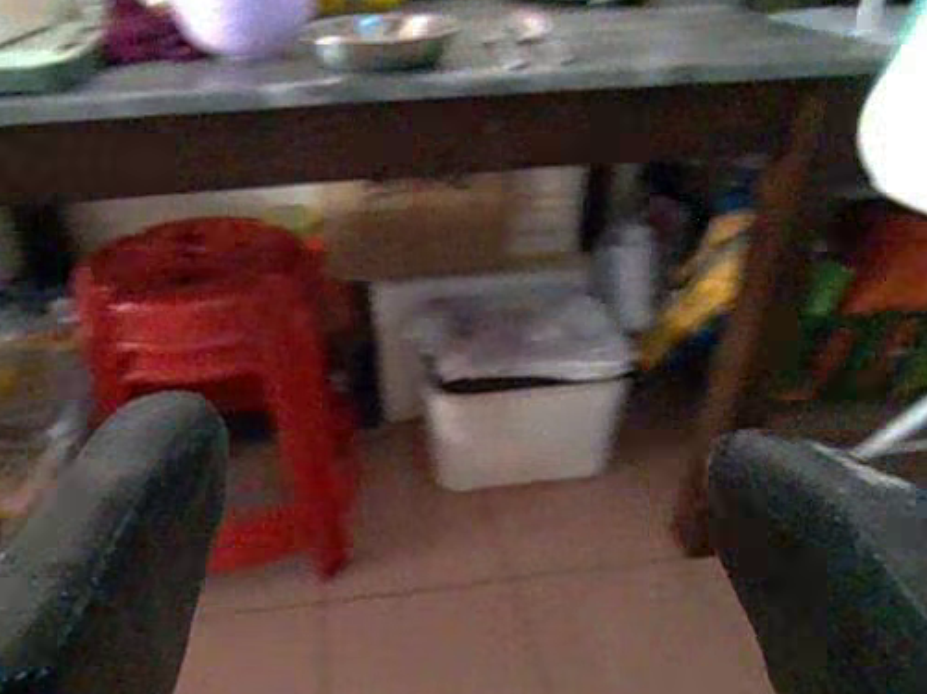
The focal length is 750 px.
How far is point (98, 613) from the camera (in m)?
0.06
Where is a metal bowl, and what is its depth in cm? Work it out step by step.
Pixel: (365, 43)
Endpoints: (308, 43), (448, 43)
Size in the image = 448 - 308 = 140 px
Actual size ≈ 12.3 cm
Distance from the camera = focal length * actual size / size in the image = 750 * 12.3 / 140 = 65.9 cm
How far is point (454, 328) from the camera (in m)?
1.15
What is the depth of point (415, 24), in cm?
72.1
